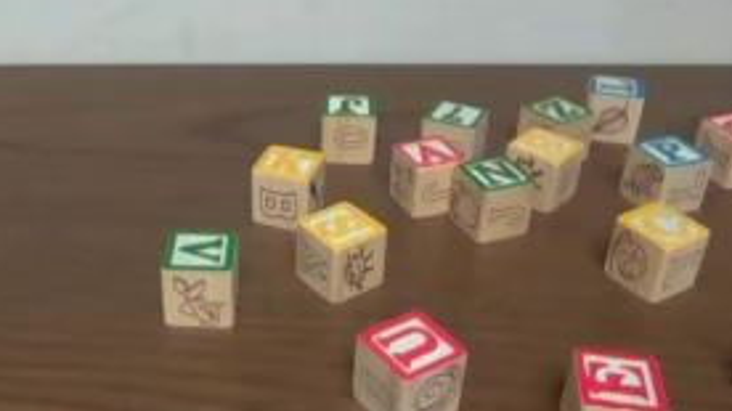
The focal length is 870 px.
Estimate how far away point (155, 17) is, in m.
0.610
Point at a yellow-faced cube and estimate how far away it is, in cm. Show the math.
Location: (656, 250)
Edges: (615, 231), (698, 273)
Apparent size = sqrt((698 - 615)^2 + (273 - 231)^2) = 93 px
Real size: about 4.1 cm
Distance from the camera = focal length * real size / apparent size = 870 * 4.1 / 93 = 38.4 cm
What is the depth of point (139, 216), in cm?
45.1
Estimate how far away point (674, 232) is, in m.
0.379
